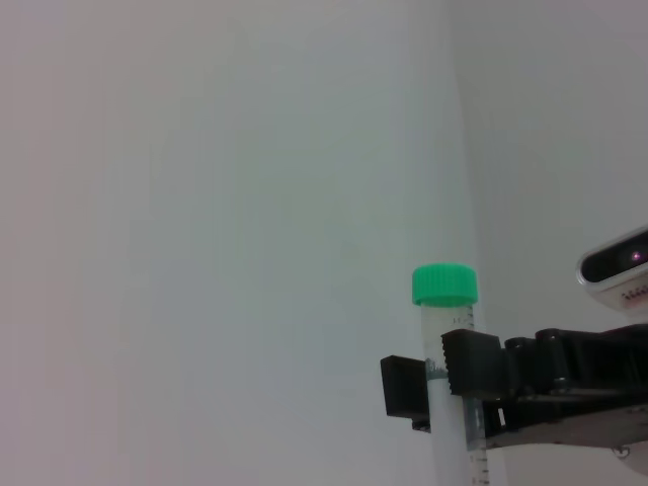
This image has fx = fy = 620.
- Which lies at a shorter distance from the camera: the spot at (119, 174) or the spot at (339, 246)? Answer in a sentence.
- Of the spot at (119, 174) and the spot at (339, 246), the lower depth value goes to the spot at (119, 174).
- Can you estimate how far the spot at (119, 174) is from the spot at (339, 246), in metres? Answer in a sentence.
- Going straight from the spot at (339, 246) to the spot at (119, 174) covers 0.215 m.
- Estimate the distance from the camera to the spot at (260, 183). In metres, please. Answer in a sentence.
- Looking through the camera, the spot at (260, 183) is about 0.526 m away.
